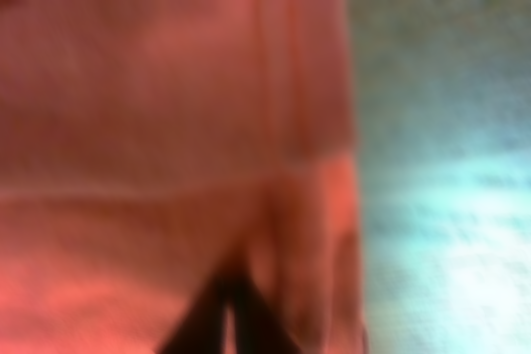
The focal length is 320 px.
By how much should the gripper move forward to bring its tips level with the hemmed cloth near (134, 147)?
0.5 cm
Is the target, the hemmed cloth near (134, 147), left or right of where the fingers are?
Left
